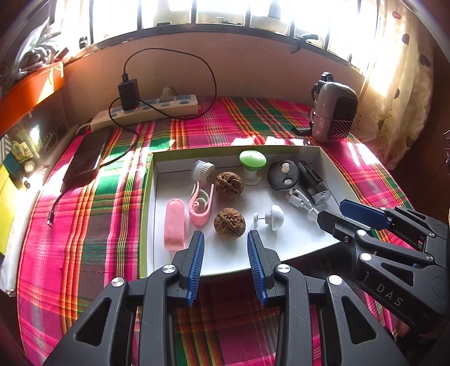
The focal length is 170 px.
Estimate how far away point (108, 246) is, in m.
0.15
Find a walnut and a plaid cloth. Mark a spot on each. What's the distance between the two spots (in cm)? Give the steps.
Walnut: at (228, 221), depth ≈ 15.2 cm
Plaid cloth: at (91, 223), depth ≈ 16.1 cm
Gap in the image plane ≈ 16.5 cm
Depth gap = 16.1 − 15.2 = 0.9 cm
Total distance = √(gap in the image plane² + depth gap²) = √(16.5² + 0.9²) = 16.5 cm
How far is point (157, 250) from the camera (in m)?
0.15
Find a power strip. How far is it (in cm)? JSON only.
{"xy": [183, 104], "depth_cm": 32.4}
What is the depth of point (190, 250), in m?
0.09
